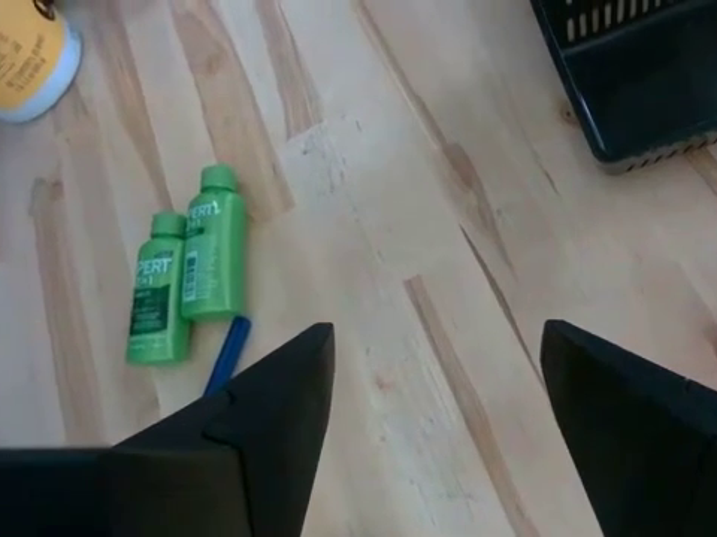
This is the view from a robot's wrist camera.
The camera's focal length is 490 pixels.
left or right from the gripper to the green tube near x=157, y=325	Left.
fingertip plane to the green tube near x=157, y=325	6.5 in.
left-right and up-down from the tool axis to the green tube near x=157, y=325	Left by 6.2 in, down by 3.2 in.
